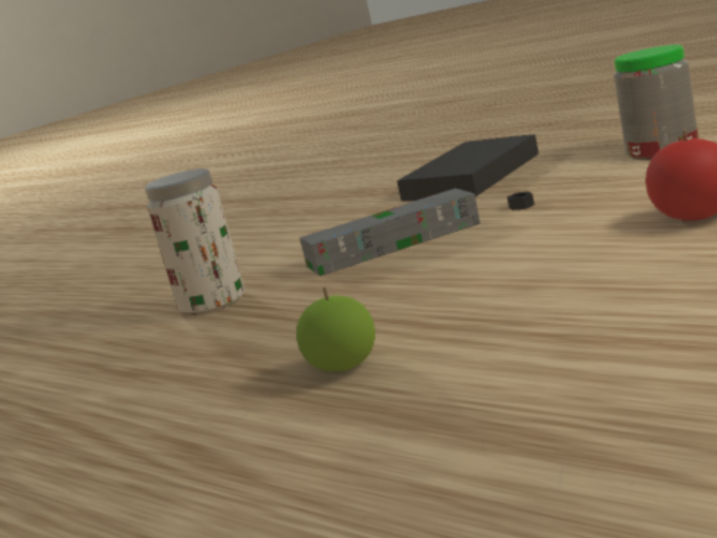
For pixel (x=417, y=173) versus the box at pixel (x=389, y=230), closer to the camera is the box at pixel (x=389, y=230).
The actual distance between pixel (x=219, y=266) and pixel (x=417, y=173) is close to 372 mm.
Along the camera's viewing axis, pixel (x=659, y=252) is 797 mm out.
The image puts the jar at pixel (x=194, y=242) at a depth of 890 mm.
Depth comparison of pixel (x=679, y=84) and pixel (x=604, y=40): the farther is pixel (x=604, y=40).
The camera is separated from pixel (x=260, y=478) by 573 mm.
